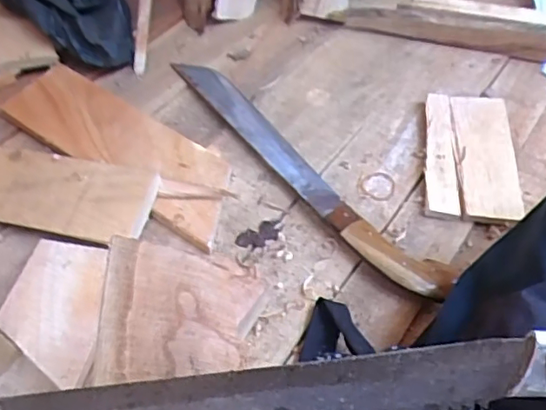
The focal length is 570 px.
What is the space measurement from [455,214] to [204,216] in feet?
0.839

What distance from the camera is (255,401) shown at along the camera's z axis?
210 mm

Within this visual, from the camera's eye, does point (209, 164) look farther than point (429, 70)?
No

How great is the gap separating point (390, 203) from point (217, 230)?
0.601 ft

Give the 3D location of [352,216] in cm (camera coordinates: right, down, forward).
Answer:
(7.9, 1.2, 56.6)

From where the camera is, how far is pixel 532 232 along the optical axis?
440 mm

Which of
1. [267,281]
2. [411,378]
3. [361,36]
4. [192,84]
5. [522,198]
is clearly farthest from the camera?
[361,36]

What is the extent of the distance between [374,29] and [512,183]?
30.7 centimetres

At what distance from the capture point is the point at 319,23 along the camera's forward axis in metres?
0.815

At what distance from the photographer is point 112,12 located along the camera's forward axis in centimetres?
71.3

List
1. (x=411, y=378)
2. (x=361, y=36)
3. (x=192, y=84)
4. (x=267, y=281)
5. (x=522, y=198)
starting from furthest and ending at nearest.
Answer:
(x=361, y=36)
(x=192, y=84)
(x=522, y=198)
(x=267, y=281)
(x=411, y=378)

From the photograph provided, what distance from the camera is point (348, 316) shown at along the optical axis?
1.657 feet

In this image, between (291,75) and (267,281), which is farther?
(291,75)

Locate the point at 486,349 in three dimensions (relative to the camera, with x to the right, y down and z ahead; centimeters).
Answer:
(7.4, 5.0, 20.0)

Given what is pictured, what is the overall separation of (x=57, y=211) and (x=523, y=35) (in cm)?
61.2

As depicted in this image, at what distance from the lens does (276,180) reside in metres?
0.619

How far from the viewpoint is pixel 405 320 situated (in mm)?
527

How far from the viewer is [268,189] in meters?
0.613

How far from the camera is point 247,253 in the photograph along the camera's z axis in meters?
0.564

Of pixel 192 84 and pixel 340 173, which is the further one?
pixel 192 84

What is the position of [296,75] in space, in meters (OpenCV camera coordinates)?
(0.031, -0.168, 0.739)

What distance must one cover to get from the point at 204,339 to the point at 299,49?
0.563 metres

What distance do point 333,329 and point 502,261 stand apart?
15.1 centimetres
